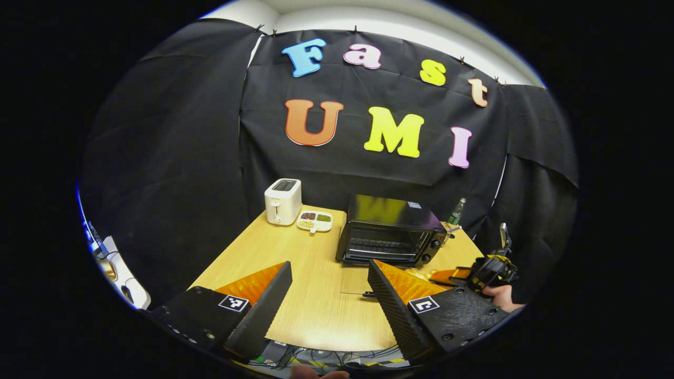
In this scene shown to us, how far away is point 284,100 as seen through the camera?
0.727 meters

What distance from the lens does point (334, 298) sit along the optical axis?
366 mm

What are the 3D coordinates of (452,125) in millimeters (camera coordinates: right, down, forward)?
(707, -470, 754)

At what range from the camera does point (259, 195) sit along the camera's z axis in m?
0.899

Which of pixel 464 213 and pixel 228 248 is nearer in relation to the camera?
pixel 228 248

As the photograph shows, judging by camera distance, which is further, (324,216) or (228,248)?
(324,216)

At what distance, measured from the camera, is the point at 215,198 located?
69.0 cm

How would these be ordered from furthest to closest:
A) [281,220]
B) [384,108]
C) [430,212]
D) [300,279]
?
[384,108] > [281,220] > [430,212] > [300,279]

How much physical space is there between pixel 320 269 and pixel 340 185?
54.1 cm

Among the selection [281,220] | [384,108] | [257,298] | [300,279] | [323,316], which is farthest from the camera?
[384,108]

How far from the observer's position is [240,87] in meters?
0.589

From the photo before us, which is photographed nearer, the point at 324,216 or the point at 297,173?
the point at 324,216

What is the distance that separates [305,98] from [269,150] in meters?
0.372

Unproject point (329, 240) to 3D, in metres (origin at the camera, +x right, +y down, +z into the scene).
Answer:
(-0.021, 0.198, 0.605)

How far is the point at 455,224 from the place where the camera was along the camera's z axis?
2.241 ft

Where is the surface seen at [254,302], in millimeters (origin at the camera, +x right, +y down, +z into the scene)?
(-48, 74, 71)

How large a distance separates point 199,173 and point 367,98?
37.66 inches

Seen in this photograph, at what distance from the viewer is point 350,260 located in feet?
1.606

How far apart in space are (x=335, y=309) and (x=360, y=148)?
0.818 metres

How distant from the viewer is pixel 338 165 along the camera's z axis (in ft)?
2.877

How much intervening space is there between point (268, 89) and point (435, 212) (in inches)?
50.46

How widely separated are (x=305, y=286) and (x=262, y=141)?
76.9 cm

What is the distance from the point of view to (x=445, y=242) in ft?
2.018
